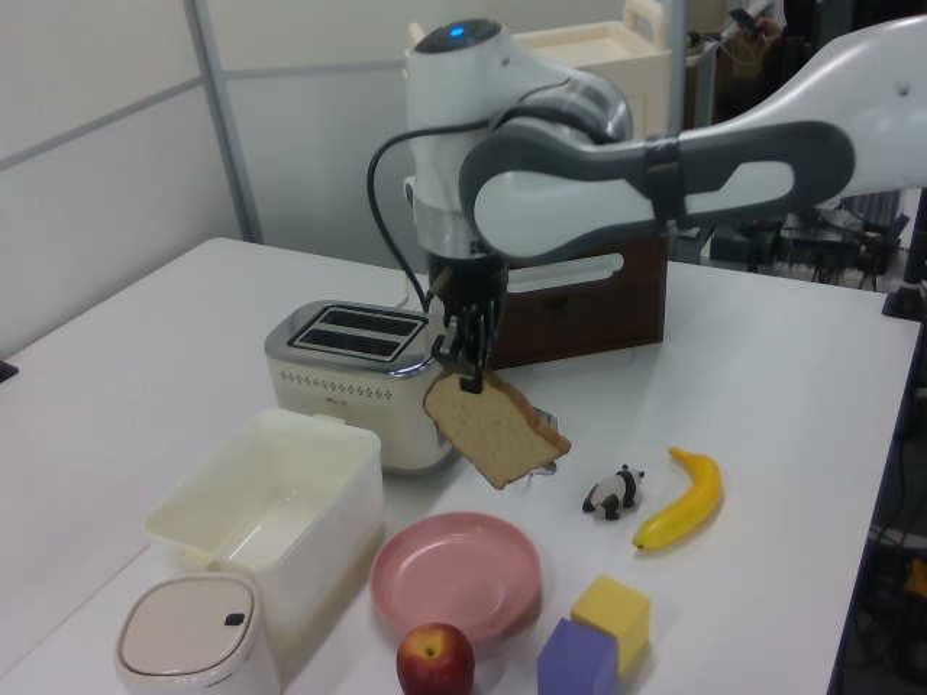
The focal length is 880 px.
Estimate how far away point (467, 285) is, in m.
0.783
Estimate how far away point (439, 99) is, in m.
0.672
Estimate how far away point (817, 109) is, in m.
0.547
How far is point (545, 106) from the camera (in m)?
0.635
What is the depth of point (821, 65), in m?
0.568
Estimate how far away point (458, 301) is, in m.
0.795
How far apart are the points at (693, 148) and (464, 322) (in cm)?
30.3
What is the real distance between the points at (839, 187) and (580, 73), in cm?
21.8
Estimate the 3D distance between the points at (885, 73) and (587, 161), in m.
0.189
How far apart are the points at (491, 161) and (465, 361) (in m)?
0.266
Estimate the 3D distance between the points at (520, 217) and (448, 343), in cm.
22.5
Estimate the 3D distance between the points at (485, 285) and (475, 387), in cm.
14.0
